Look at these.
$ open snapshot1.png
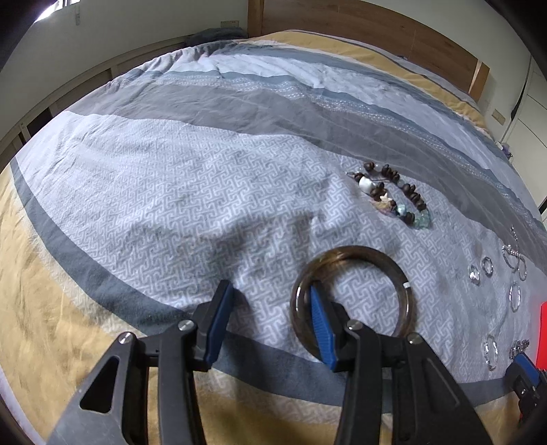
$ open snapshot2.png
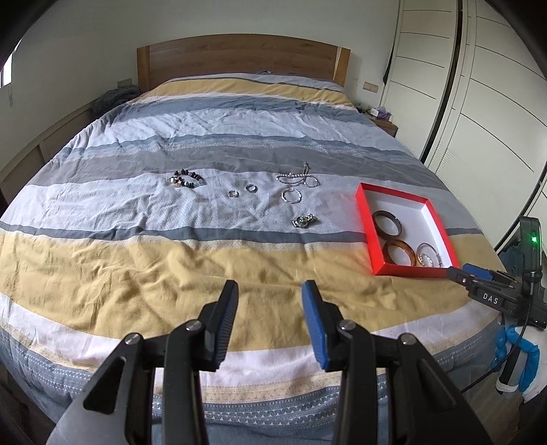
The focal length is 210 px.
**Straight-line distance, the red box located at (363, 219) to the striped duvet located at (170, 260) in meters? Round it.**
0.34 m

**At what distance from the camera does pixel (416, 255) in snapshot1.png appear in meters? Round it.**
0.13 m

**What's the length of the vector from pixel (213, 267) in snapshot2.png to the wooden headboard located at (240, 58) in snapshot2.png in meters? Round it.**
1.77 m

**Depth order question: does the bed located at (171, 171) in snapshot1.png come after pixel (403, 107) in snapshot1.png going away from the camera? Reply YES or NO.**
NO

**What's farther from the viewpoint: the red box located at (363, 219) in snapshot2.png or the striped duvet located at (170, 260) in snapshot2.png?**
The red box

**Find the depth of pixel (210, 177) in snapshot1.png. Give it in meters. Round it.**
0.16 m

